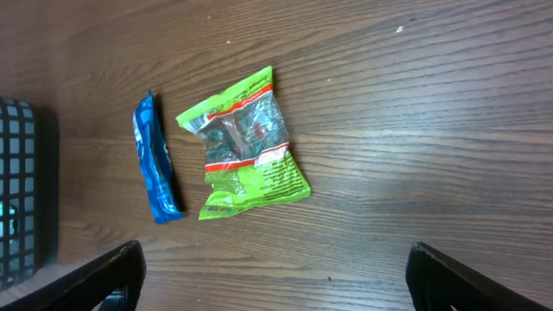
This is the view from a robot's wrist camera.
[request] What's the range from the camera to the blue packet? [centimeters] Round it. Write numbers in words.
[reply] forty centimetres
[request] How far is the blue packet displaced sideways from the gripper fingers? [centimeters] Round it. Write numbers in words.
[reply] left: seventeen centimetres
